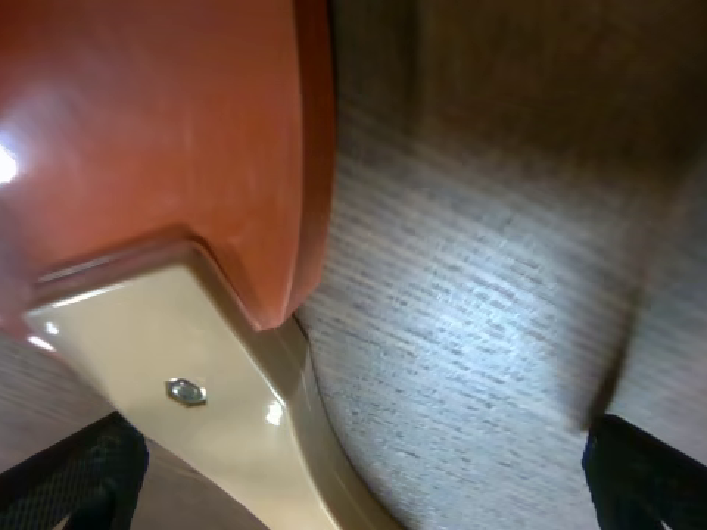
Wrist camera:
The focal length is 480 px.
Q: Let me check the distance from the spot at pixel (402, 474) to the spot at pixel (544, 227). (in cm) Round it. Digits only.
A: 8
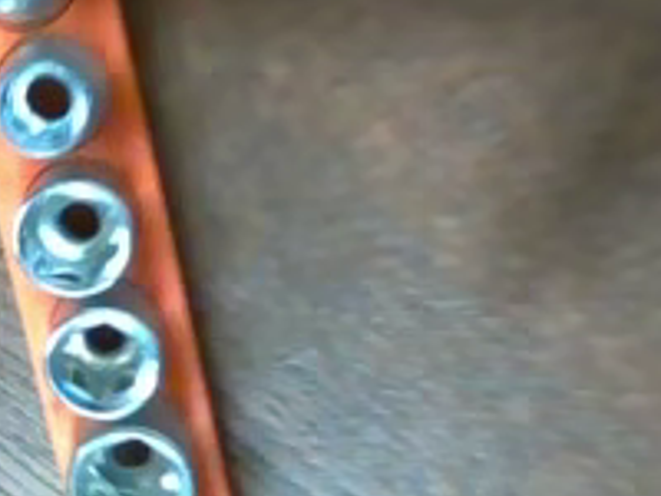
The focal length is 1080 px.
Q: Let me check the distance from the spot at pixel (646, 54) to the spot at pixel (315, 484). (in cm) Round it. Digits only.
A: 6
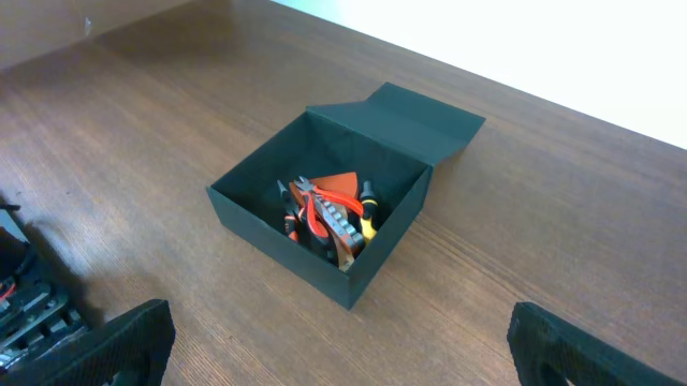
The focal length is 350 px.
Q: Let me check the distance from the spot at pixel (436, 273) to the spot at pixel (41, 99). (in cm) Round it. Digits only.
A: 78
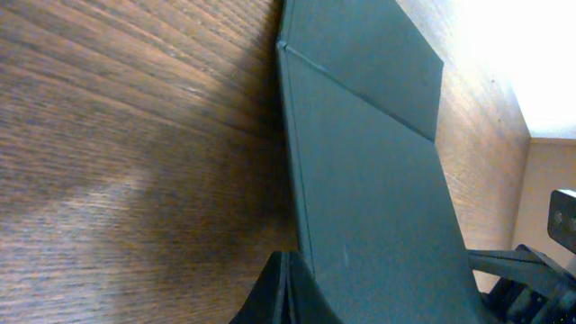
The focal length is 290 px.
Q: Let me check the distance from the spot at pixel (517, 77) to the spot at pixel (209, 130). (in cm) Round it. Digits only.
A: 61
